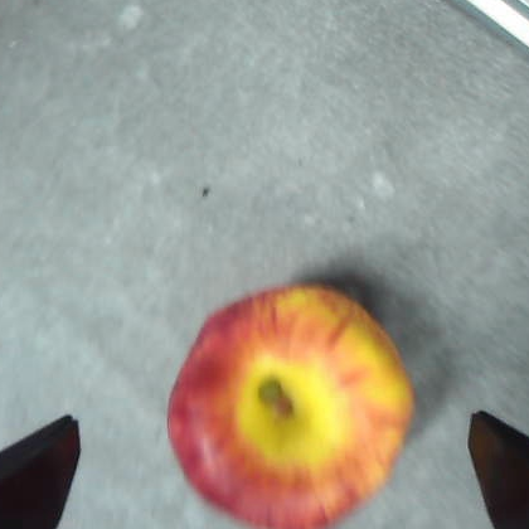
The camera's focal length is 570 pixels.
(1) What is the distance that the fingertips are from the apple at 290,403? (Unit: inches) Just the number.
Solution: 1.3
